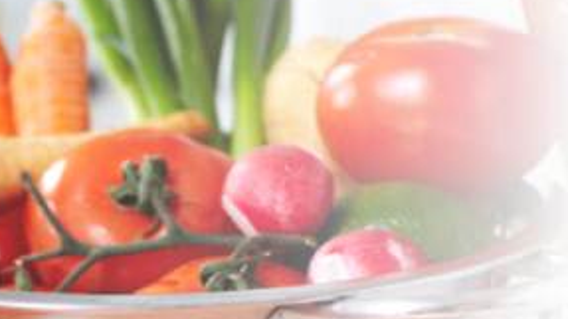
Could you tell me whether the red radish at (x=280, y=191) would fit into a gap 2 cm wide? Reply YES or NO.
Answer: NO
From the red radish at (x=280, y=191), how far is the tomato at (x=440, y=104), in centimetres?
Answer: About 6.2 cm, straight-line.
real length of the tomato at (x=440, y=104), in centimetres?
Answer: 7.9 cm or so.
